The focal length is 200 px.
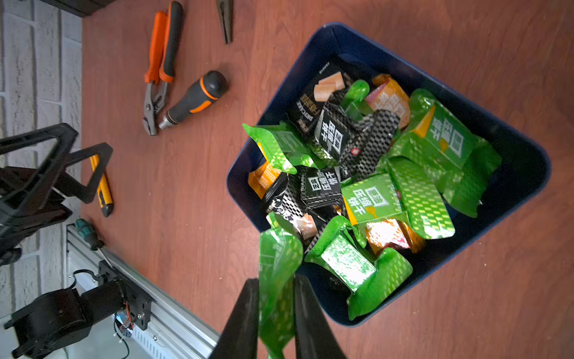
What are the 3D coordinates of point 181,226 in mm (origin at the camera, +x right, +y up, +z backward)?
(-169, -81, -353)

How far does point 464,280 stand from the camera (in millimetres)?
181

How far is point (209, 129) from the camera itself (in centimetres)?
30.9

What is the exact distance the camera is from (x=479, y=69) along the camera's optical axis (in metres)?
0.17

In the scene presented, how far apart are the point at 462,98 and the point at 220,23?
0.947ft

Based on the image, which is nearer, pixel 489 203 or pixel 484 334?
pixel 489 203

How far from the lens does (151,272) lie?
40.5 cm

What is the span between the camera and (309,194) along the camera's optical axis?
0.20m

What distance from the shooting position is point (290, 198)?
0.20m

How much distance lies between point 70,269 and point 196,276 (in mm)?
547

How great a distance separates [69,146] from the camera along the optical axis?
22.7 centimetres

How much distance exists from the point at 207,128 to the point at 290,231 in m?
0.27

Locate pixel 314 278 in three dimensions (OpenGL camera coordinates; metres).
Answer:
(0.038, -0.099, -0.210)

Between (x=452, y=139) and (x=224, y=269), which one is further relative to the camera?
(x=224, y=269)

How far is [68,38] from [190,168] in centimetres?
54.2

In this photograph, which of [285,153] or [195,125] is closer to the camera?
[285,153]

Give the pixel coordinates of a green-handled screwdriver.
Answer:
[88, 231]

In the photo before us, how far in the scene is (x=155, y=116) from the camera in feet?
1.20
